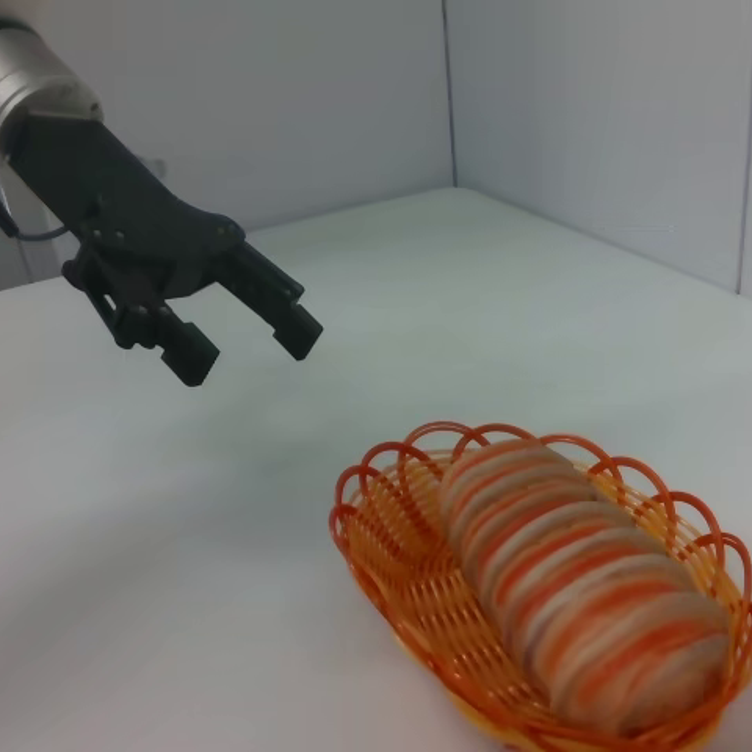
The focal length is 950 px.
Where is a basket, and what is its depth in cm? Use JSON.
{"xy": [383, 520], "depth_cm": 39.8}
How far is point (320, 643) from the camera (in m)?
0.379
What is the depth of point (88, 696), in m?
0.367
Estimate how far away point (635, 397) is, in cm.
53.0
